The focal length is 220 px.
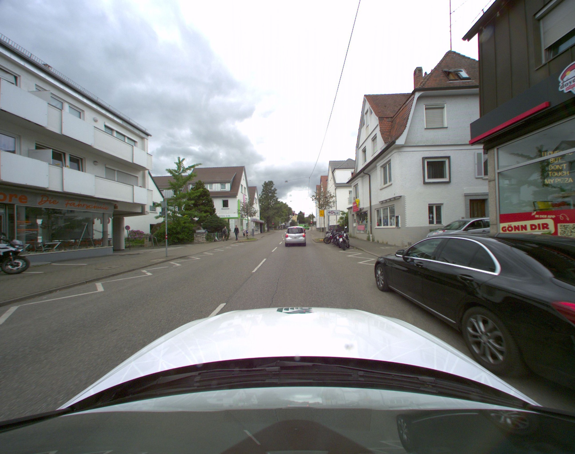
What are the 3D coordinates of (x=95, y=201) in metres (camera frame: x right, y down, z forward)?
(-11.85, -1.44, 13.00)

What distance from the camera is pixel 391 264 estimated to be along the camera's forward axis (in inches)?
176

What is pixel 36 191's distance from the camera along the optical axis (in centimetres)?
1010

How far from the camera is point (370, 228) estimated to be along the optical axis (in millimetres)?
18355

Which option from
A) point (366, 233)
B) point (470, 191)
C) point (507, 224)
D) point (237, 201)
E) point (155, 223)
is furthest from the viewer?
point (237, 201)

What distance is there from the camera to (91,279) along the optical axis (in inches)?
283

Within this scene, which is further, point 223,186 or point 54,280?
point 223,186

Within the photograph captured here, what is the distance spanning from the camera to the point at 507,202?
683 cm

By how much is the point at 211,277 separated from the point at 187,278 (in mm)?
797

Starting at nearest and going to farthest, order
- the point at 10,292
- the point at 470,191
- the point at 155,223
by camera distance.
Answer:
the point at 10,292
the point at 470,191
the point at 155,223

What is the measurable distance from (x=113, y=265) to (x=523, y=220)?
14851 mm

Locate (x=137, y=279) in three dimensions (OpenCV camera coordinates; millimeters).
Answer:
(-4971, 1714, 6927)

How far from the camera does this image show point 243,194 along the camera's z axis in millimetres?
39008

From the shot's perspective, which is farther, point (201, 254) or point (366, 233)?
point (366, 233)

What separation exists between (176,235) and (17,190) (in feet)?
40.8

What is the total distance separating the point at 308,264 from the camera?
8.63 meters

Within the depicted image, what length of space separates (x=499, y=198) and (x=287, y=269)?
7234mm

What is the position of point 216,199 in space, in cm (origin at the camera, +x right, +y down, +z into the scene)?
(-1224, -427, 3494)

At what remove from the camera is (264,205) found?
7160cm

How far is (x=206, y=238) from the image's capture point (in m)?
22.6

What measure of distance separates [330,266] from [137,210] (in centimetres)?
1612

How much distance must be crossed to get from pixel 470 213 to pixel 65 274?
19.6 meters

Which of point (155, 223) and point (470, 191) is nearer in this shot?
point (470, 191)
